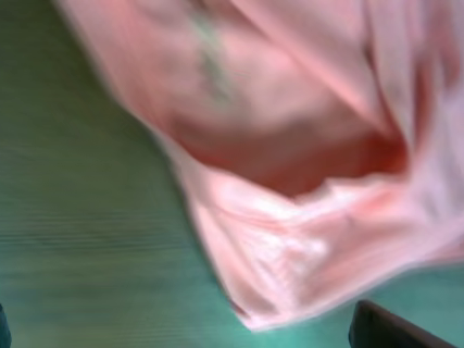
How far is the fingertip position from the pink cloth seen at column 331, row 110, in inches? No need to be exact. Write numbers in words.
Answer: four inches
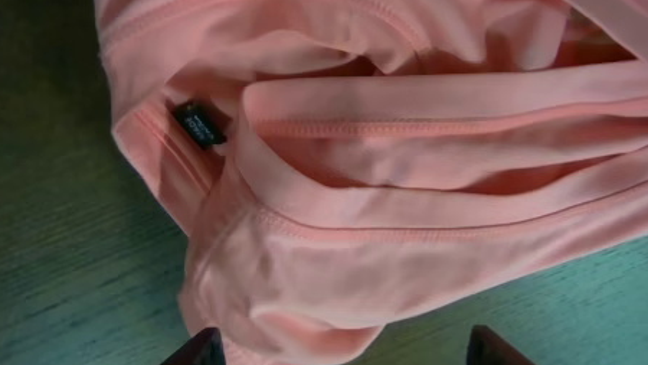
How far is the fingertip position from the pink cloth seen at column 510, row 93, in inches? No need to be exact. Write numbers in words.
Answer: five inches
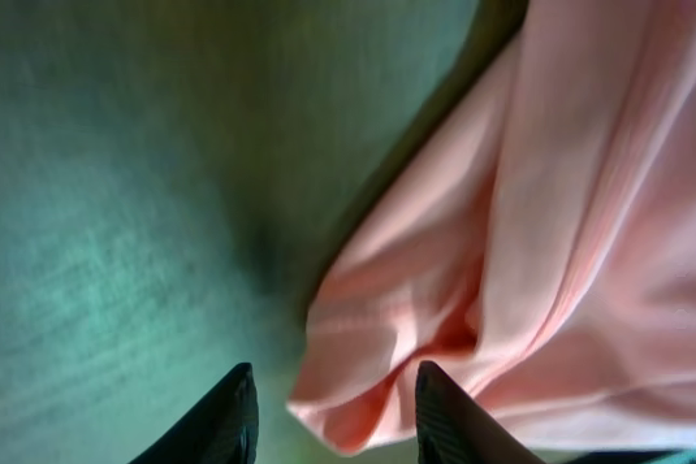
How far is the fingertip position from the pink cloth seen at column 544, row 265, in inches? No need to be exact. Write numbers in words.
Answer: two inches
